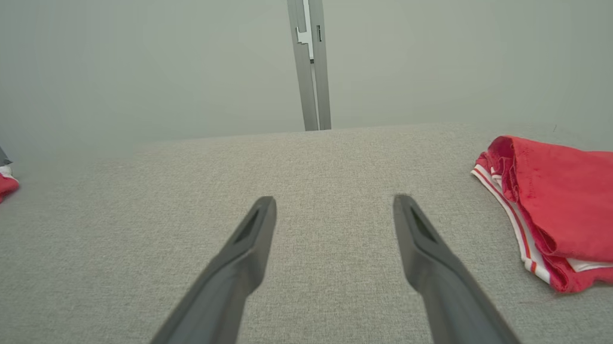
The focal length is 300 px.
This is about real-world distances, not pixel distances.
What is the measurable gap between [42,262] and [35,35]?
30.22 inches

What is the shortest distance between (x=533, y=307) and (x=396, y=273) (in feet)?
0.325

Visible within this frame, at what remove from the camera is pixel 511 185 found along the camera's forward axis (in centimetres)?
27.8

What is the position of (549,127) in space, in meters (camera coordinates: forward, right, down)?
(0.446, 0.388, -0.072)

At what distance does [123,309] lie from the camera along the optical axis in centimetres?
24.1

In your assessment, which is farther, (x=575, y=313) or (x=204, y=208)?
(x=204, y=208)

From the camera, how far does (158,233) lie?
0.308m

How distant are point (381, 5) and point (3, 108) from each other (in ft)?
3.590

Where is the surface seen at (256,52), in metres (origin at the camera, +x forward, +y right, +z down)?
(0.743, -0.122, -0.293)

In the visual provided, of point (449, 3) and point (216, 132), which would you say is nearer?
point (449, 3)

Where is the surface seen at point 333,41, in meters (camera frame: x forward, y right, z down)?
(0.713, 0.065, -0.312)

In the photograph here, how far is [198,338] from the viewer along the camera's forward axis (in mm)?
61

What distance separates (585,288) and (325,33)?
0.674 meters

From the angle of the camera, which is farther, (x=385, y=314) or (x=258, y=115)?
(x=258, y=115)

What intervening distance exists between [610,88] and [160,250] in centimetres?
102.2

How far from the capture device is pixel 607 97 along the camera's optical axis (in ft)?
2.264

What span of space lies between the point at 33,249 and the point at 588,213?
535 millimetres

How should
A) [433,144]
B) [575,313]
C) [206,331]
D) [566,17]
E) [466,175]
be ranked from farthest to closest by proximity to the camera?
[566,17] → [433,144] → [466,175] → [575,313] → [206,331]

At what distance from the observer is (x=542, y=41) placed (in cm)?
65.2

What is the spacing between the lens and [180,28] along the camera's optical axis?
2.399 feet

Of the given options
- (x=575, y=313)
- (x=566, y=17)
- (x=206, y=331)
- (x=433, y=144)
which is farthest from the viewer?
(x=566, y=17)

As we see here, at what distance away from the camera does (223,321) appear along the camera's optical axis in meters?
0.067

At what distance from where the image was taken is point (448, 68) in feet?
2.333
